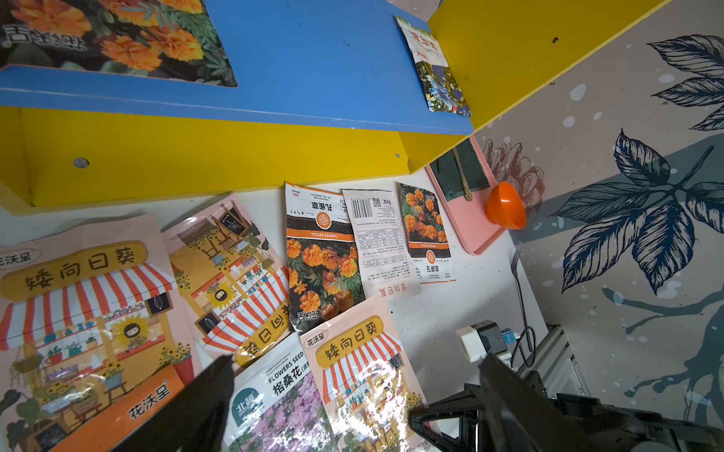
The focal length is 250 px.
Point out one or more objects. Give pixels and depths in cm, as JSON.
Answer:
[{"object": "shelf", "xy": [313, 59], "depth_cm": 23.9}, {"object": "seed bag", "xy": [353, 376], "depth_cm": 30.6}]

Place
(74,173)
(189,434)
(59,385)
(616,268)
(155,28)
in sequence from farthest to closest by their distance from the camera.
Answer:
(616,268)
(74,173)
(59,385)
(155,28)
(189,434)

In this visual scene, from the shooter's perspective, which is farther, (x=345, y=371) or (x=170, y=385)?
(x=345, y=371)

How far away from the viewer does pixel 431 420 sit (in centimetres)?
29.7

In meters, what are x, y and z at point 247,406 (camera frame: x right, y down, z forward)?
(-0.103, 0.164, 0.239)

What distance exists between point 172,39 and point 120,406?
255 millimetres

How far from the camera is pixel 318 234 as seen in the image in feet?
1.12

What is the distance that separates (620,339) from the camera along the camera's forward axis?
23.35 inches

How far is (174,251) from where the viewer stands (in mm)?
250

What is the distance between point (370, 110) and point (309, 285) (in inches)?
7.95

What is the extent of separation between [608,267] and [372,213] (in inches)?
23.89

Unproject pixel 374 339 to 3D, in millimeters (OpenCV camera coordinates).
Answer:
(23, 146, 335)

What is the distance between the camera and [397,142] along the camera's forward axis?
0.50m

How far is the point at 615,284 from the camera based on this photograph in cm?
59.1

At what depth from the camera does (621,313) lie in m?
0.59

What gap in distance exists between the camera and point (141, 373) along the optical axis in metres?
0.21

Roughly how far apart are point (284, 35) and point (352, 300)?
0.29 m

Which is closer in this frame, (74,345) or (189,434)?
(189,434)
